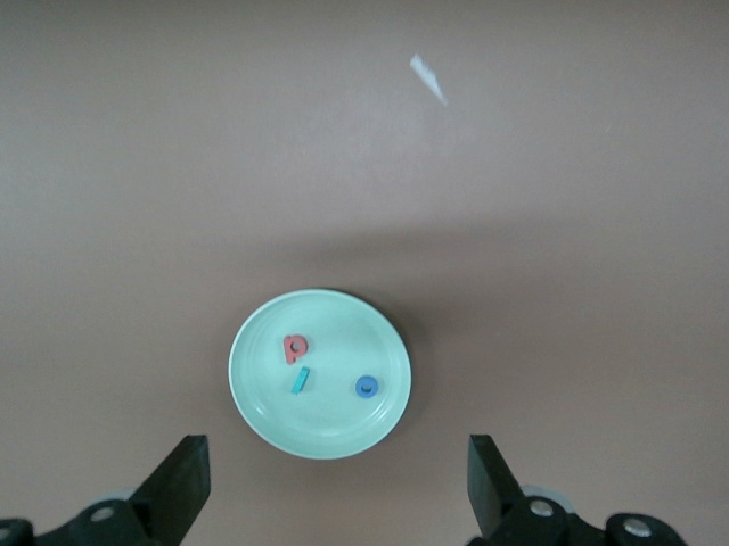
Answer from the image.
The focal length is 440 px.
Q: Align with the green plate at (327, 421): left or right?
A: left
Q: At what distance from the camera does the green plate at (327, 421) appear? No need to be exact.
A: about 20 in
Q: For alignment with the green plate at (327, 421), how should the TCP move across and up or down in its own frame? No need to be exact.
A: left 1 in, down 5 in
